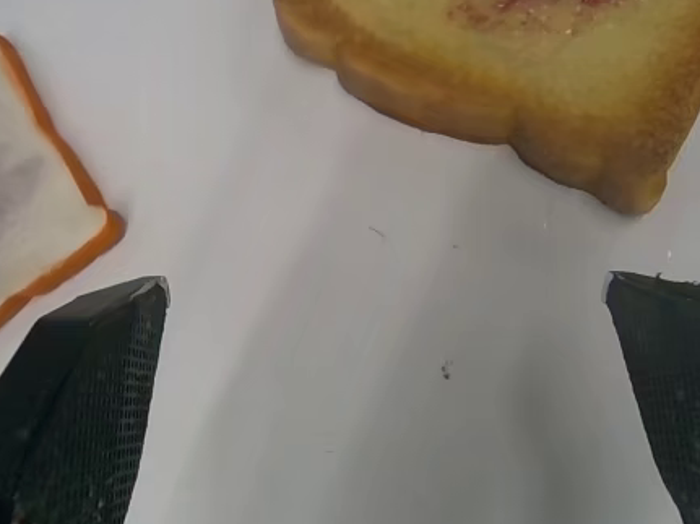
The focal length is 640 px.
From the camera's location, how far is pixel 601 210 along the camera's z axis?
6.90 inches

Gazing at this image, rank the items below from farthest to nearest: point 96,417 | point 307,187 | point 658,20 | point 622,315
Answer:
point 307,187
point 658,20
point 622,315
point 96,417

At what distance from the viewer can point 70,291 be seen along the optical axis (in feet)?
0.685

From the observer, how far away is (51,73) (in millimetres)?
242

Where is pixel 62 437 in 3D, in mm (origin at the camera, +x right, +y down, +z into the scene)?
(-30, 18, 66)

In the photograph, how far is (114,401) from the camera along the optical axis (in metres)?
0.081

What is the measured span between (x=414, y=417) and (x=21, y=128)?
167 mm

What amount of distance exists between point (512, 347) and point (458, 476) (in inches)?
1.40

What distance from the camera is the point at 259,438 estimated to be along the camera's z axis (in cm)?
18.1

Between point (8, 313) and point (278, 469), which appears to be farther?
point (8, 313)

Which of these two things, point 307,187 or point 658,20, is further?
point 307,187

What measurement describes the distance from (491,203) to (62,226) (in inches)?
5.30

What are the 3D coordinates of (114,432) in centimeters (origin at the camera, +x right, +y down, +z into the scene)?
(-3.0, 2.1, 8.1)

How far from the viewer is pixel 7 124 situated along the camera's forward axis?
22.4cm

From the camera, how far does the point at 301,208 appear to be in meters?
0.197

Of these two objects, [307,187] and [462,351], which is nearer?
[462,351]

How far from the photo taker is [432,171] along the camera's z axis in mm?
191

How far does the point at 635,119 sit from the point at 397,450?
103mm

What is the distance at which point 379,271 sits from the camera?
186 millimetres

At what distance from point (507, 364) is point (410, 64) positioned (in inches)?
3.37

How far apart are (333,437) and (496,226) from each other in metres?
0.073

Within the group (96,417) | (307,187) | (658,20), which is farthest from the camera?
(307,187)

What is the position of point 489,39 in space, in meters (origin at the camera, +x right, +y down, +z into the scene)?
(0.038, -0.060, 0.173)
